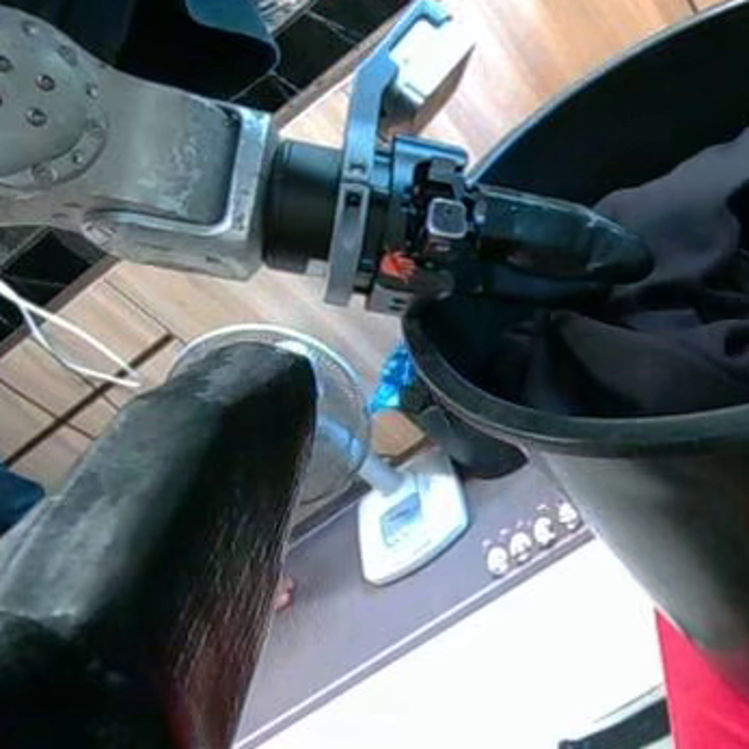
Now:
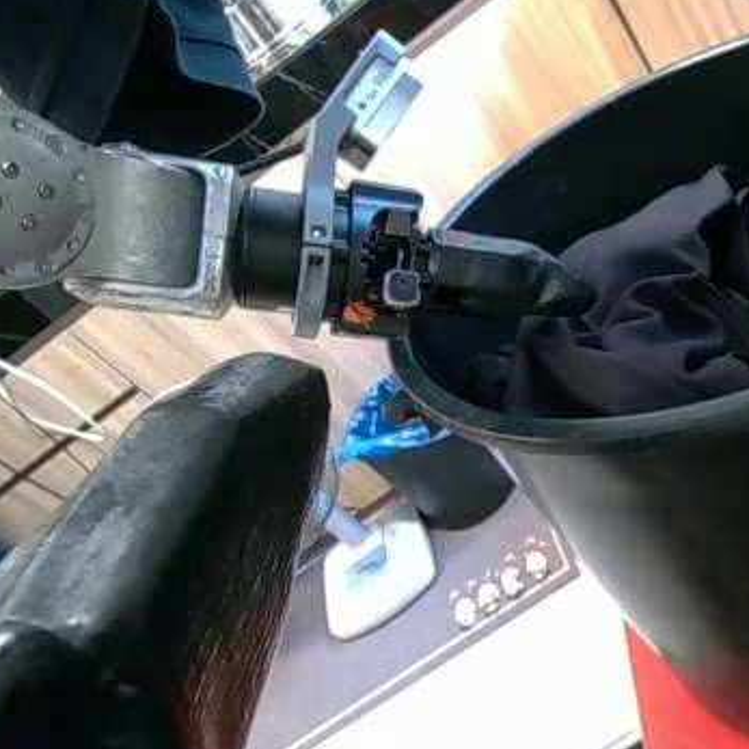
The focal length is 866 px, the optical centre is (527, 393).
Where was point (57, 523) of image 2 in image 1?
on the gripper
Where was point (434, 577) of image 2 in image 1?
[467, 526]
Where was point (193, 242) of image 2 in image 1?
moved
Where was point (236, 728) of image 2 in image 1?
on the gripper
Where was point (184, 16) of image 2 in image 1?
out of view
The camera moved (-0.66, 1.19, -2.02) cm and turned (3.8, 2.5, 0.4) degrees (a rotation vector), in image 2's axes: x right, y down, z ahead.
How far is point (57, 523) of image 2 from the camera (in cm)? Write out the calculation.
Same point in image 1: it moves with the camera, so can't triangulate
Depth ≈ 6.3 cm
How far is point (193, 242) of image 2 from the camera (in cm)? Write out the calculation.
Same point in image 1: it moved, so can't triangulate
Depth ≈ 32.3 cm
